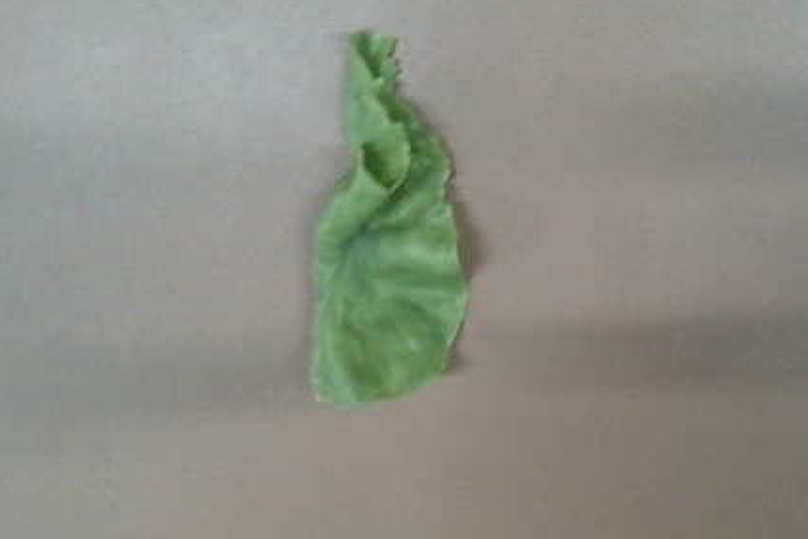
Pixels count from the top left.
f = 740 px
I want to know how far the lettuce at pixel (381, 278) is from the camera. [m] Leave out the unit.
0.309

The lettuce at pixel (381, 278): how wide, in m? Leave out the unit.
0.054

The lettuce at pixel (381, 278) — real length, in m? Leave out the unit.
0.140

